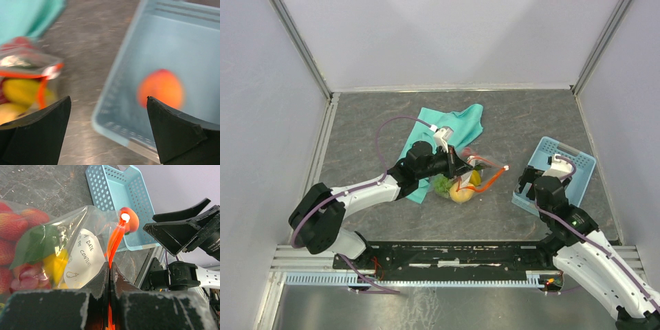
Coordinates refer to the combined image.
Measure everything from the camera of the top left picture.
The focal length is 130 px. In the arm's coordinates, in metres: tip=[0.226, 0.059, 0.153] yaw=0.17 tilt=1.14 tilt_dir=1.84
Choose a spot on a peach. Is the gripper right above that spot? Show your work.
Peach: pixel (160, 89)
Spot straight below the gripper: (122, 106)
Gap right in the picture ~ 0.071 m
Gap up in the picture ~ 0.025 m
Picture right, in the arm's axes = (cos(yaw), sin(yaw)) = (cos(0.17), sin(0.17)) = (0.986, 0.169)
Picture up, in the arm's axes = (-sin(yaw), cos(yaw)) = (-0.169, 0.986)
Move = gap right * picture right + gap up * picture up = 0.071 * (0.986, 0.169) + 0.025 * (-0.169, 0.986) = (0.066, 0.037) m
New position = tip + move = (0.226, 0.059) + (0.066, 0.037) = (0.292, 0.096) m
Distance to move = sqrt(0.066**2 + 0.037**2) = 0.076 m
Lined up (within 0.02 m)? 0.076 >= 0.02, so no
